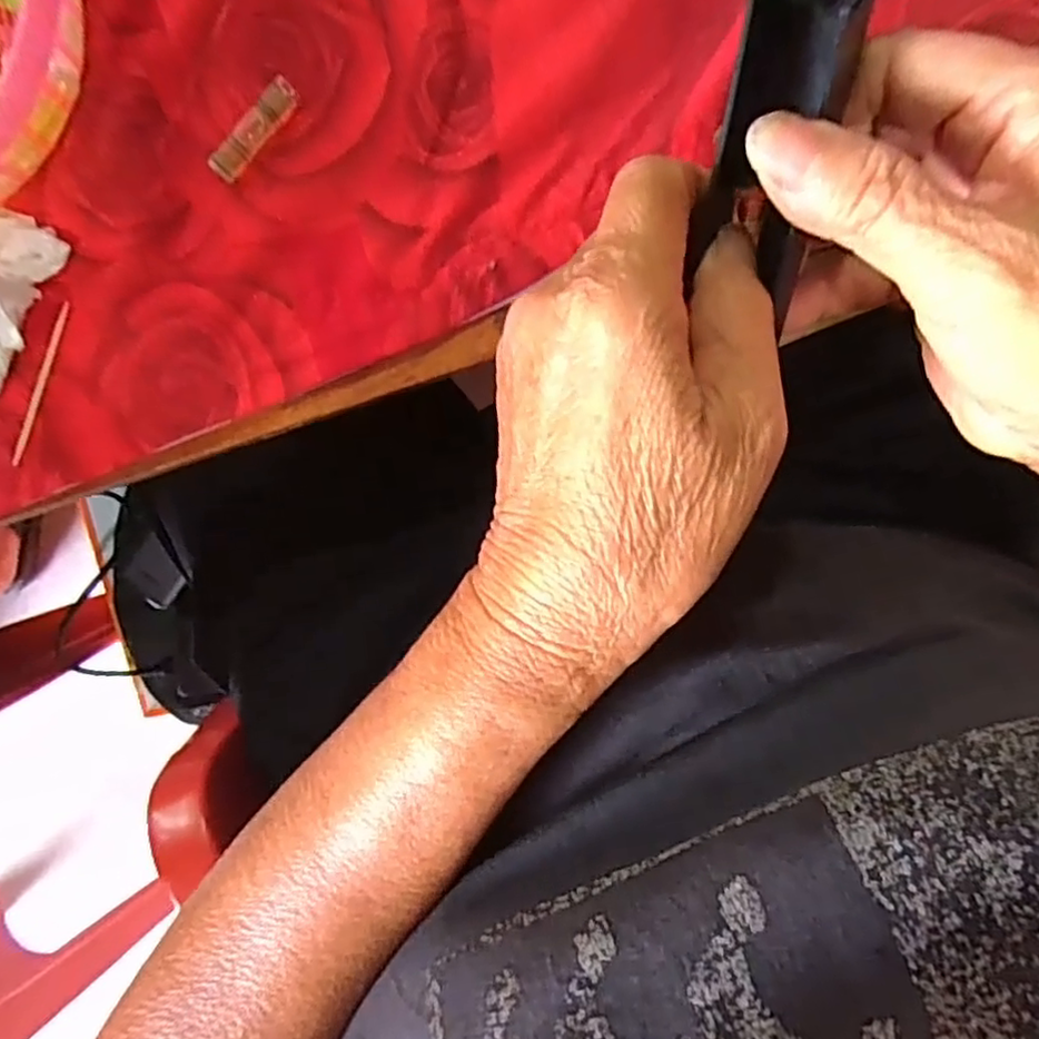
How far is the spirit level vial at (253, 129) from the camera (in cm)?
25.4
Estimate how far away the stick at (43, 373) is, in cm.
26.4
